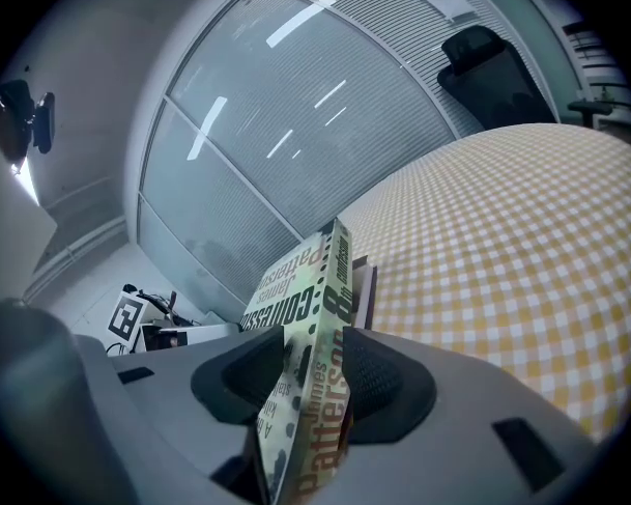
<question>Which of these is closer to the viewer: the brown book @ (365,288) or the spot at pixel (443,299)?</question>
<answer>spot at pixel (443,299)</answer>
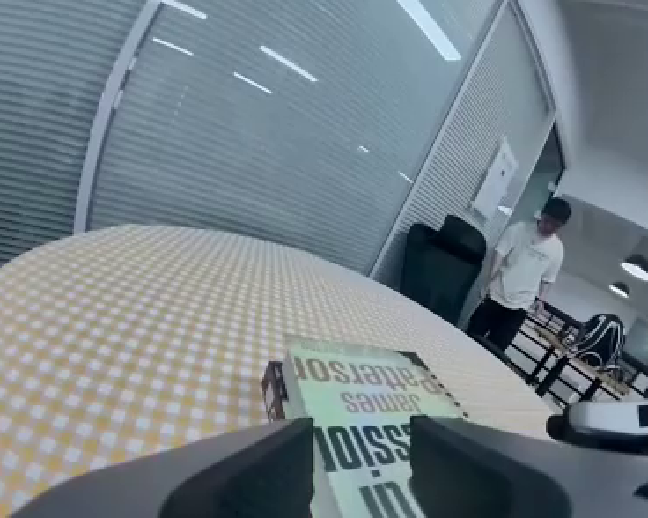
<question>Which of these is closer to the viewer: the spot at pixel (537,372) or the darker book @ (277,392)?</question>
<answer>darker book @ (277,392)</answer>
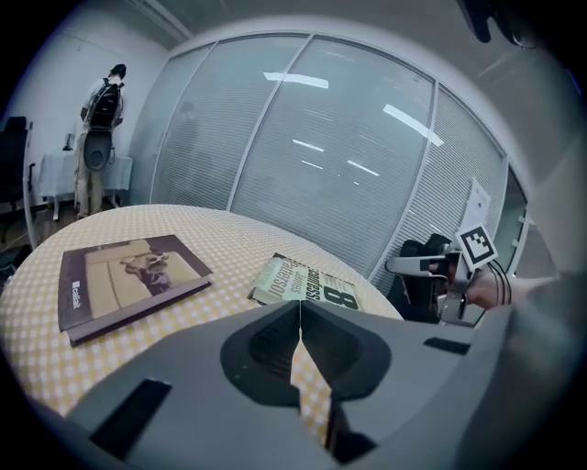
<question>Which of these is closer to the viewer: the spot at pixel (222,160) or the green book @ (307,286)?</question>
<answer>green book @ (307,286)</answer>
